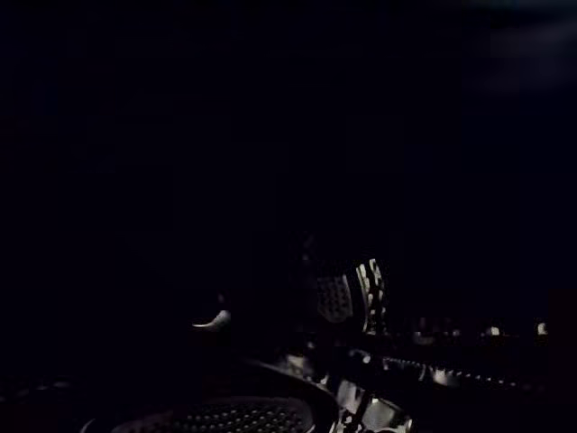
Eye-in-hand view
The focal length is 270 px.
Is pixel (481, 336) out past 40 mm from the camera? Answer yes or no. Yes
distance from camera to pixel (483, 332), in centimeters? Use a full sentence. Measured from the camera, pixel (483, 332) is 7.0 cm away.
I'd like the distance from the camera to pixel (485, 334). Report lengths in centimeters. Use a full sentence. From the viewpoint of this photo, pixel (485, 334) is 6.9 cm away.
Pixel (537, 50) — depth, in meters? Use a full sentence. Pixel (537, 50) appears at a camera distance of 0.065 m.
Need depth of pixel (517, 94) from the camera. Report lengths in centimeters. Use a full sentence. From the lens, pixel (517, 94) is about 6.9 cm away.
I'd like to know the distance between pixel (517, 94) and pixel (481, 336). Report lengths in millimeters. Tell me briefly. Straight-line distance, pixel (517, 94) to pixel (481, 336): 62 mm.
